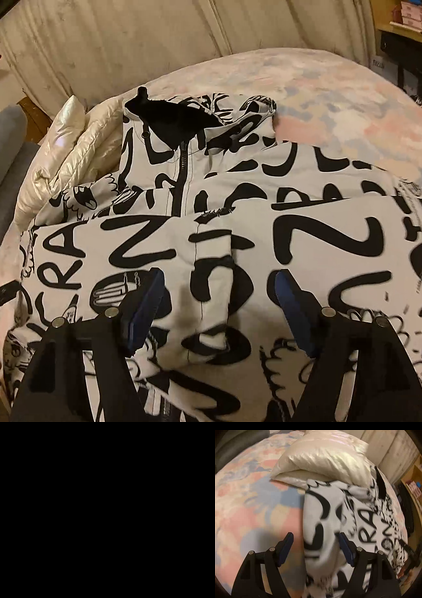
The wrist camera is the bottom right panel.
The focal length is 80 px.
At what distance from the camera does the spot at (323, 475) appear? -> about 203 mm
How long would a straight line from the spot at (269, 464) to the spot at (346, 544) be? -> about 325 mm
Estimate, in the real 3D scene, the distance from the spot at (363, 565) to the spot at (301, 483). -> about 207 mm
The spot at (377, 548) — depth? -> about 167 mm
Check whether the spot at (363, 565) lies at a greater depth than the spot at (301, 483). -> no
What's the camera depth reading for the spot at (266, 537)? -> about 122 mm
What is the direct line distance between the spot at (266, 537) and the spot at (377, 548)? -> about 284 mm
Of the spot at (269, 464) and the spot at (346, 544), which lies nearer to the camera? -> the spot at (346, 544)
